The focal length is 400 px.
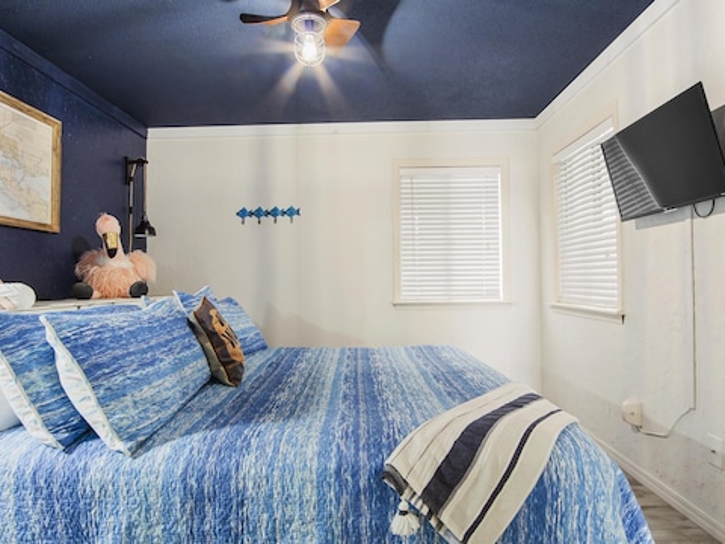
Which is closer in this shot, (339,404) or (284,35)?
(339,404)

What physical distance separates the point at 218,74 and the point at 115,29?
1.99 ft

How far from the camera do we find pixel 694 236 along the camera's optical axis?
72.6 inches

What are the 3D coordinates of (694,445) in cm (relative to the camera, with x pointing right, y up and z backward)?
(151, -79, -184)

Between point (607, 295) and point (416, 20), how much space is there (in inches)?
78.3

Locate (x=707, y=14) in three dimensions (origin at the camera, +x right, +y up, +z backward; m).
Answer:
(1.49, 1.11, -1.75)

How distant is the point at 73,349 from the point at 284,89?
2.26m

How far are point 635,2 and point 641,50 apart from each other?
0.83 ft

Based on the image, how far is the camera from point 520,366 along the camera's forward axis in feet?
11.1

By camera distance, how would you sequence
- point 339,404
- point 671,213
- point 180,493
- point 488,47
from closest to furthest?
1. point 180,493
2. point 339,404
3. point 671,213
4. point 488,47

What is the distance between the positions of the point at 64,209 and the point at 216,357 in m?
1.67

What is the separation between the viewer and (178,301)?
2018 millimetres

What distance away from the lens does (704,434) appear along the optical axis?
178 cm

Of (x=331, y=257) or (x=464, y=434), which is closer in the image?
(x=464, y=434)

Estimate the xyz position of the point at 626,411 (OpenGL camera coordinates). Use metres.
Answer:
(1.46, -0.78, -2.24)

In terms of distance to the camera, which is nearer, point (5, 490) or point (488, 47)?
point (5, 490)

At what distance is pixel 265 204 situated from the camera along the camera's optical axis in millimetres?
3442

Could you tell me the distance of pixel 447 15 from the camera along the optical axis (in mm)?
2068

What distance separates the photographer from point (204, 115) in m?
3.21

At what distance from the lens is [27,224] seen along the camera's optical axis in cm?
221

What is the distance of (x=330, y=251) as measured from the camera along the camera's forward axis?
3.42m

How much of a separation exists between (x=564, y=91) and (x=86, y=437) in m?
3.38

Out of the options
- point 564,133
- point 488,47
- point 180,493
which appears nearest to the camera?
point 180,493
